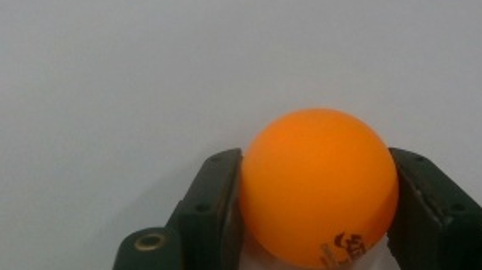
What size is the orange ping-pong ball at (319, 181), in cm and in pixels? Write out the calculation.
Physical span ≈ 3.2 cm
Endpoints: (319, 109), (319, 269)
Span in pixels = 269 − 109 = 160 px
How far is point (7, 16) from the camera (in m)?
0.139
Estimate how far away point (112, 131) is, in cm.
12.0
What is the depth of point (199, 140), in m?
0.123
